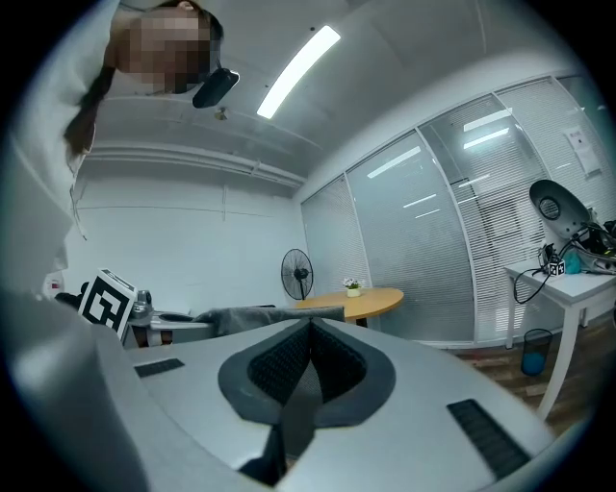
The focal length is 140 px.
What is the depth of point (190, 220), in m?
1.707
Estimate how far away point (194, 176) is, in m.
1.844
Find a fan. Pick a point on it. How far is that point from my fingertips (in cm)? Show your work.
Where the fingertips would meet: pixel (302, 314), depth ~ 10.7 cm
Fan: pixel (295, 272), depth ~ 218.3 cm
Ahead = object depth - fingertip depth = 218.3 - 10.7 = 207.6 cm
Right of the fingertips ~ -22.3 cm
Down from the fingertips ~ 33.7 cm
Distance = sqrt(ahead**2 + right**2 + down**2) = sqrt(207.6**2 + (-22.3)**2 + 33.7**2) = 211.5 cm
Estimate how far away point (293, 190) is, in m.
2.909
